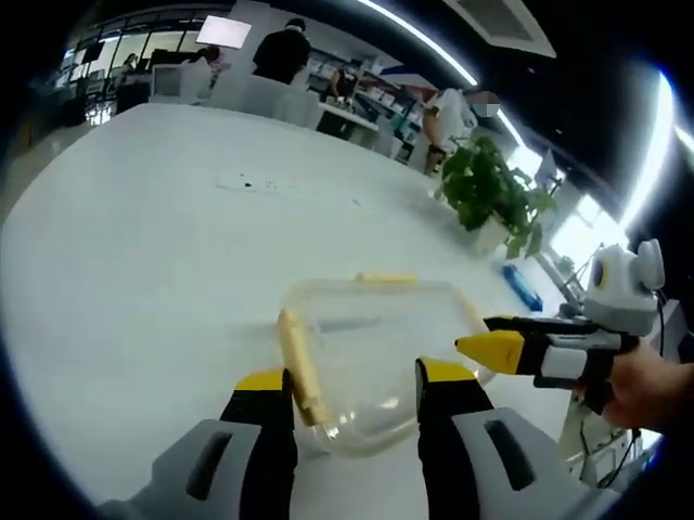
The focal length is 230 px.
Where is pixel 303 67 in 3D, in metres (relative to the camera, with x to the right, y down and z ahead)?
(-0.470, -1.775, 1.532)

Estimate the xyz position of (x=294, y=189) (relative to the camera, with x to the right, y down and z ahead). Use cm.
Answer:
(-10.1, -12.0, 36.9)

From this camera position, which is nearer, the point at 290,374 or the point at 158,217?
the point at 290,374

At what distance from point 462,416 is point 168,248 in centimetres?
25.6

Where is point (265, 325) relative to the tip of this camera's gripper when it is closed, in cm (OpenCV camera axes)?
(-7.2, 0.4, 5.2)

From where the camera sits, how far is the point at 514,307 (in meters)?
0.458

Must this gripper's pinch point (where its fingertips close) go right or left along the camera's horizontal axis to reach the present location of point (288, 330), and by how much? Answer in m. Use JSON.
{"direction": "left", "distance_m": 0.031}

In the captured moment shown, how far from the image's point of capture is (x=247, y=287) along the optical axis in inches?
7.67

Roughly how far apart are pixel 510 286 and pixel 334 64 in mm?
4866

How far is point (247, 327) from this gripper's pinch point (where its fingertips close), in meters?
0.094

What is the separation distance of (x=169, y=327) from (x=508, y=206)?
2.138 ft

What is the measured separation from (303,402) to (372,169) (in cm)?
71.0

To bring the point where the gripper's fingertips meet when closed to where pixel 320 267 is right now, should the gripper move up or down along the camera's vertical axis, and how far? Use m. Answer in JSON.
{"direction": "up", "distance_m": 0.042}

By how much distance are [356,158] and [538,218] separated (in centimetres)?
60.0

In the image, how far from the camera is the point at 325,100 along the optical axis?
10.260ft

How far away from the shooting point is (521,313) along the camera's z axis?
0.451m

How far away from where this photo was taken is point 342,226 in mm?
345

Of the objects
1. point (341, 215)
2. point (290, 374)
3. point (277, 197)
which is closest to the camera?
point (290, 374)

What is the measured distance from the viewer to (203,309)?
0.512 ft

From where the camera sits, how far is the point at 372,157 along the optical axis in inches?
34.00

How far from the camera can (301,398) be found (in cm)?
8.8

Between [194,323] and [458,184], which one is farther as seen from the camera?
[458,184]

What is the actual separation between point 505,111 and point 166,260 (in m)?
5.629

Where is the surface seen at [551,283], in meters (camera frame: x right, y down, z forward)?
(1.307, 0.156, 1.097)

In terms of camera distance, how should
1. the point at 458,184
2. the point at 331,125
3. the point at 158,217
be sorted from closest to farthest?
the point at 158,217 → the point at 458,184 → the point at 331,125

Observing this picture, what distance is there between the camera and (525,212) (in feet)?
1.523

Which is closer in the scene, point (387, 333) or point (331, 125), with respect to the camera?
point (387, 333)
